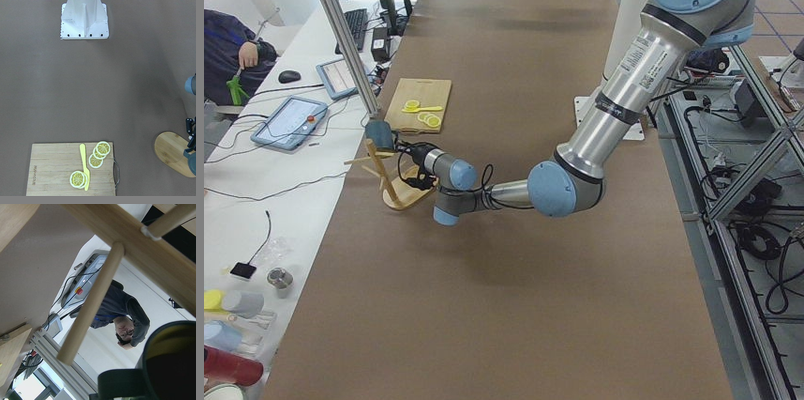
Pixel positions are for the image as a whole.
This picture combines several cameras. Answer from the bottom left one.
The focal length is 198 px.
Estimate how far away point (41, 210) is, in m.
0.237
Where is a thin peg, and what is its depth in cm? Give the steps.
Position in the image: (91, 302)
Edges: (63, 362), (121, 244)
Size in pixels = √((121 − 63)² + (362 − 244)²) = 131 px
Actual size ≈ 7.9 cm
Depth = focal length × actual size / size in pixels = 198 × 7.9 / 131 = 11.9 cm
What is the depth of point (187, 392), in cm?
15.7
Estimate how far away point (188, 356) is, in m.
0.155
